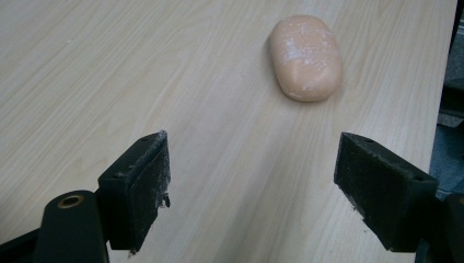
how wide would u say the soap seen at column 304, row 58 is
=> 5.7 cm.
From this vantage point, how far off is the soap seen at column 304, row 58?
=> 19.5 cm.
